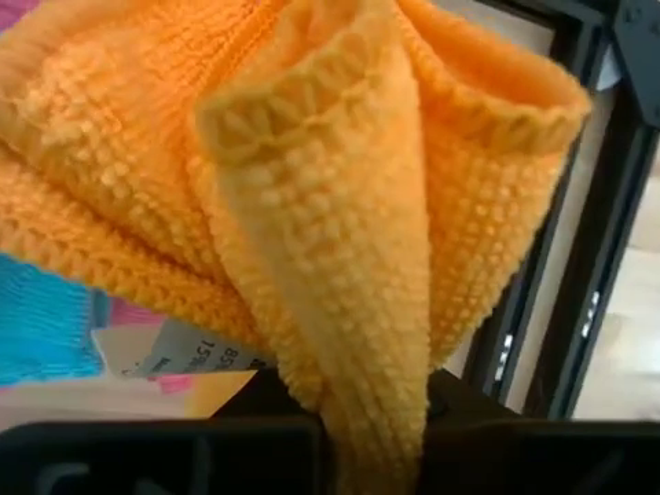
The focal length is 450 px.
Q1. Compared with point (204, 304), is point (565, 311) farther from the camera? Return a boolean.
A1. true

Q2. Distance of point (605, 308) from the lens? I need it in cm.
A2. 28.4 centimeters

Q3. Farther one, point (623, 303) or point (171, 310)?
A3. point (623, 303)

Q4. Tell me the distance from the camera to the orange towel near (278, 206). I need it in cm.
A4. 5.7 centimeters

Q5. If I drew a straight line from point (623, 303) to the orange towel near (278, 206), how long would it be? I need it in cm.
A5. 31.0 centimeters

